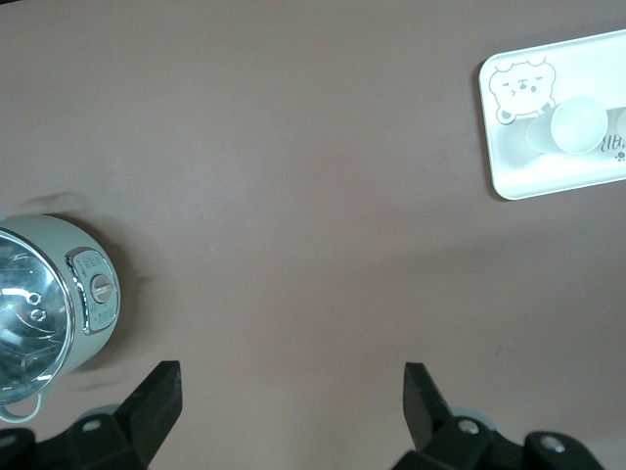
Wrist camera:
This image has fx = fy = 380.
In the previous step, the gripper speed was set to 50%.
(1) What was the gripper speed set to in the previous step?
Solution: 50%
(2) Checking: how far is the spot at pixel (496, 211) from my camera right now? Use m.
Solution: 0.599 m
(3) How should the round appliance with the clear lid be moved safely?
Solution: Keep it level and move it slowly.
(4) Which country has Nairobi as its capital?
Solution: Nairobi is the capital of Kenya.
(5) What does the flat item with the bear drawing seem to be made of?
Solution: It seems to be made of smooth plastic.
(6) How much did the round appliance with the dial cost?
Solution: Can't tell from the photo.
